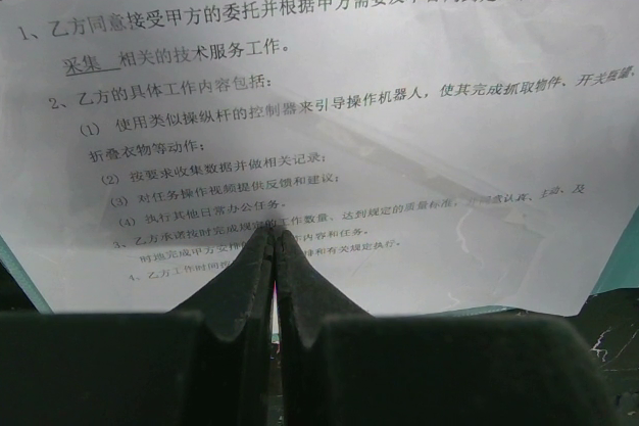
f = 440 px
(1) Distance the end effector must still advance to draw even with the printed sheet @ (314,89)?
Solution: 1.0 centimetres.
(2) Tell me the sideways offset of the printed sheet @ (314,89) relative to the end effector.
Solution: Right 1.1 centimetres.
